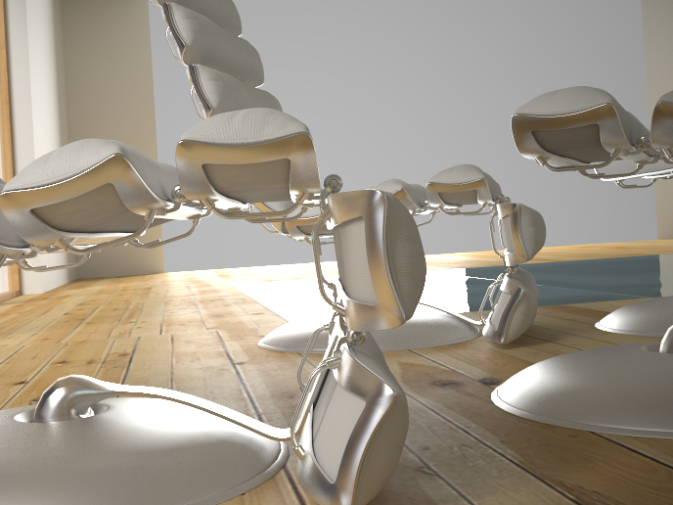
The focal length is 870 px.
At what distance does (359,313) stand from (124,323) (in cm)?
222

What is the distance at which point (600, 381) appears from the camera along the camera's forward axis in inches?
46.6

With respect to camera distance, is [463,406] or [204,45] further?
[204,45]

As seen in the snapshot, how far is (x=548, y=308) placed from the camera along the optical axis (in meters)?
2.60

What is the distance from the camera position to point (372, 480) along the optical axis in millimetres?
786

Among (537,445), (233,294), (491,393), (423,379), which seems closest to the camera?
(537,445)

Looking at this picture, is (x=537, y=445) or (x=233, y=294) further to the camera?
(x=233, y=294)

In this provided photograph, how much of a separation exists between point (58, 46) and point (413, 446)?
21.2ft

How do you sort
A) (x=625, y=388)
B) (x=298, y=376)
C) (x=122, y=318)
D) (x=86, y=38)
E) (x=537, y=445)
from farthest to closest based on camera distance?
(x=86, y=38) → (x=122, y=318) → (x=298, y=376) → (x=625, y=388) → (x=537, y=445)

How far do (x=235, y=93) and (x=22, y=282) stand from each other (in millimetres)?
3586

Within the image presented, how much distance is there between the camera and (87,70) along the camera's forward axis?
7.24 metres

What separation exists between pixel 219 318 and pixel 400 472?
1970 mm

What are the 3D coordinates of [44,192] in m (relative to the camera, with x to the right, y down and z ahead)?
(-0.26, -0.05, 0.76)

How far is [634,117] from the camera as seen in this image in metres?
1.38

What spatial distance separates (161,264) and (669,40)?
5.15 meters

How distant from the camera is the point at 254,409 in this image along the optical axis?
1338mm

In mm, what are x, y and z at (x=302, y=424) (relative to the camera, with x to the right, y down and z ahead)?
(-40, 202, 1029)

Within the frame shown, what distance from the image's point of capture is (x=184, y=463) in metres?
0.91

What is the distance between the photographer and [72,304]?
13.1 ft

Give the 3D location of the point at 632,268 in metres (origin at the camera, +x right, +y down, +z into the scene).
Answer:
(1.40, 0.07, 4.22)

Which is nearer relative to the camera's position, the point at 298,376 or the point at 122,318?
the point at 298,376

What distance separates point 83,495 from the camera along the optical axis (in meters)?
0.83

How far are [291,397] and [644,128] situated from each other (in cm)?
72
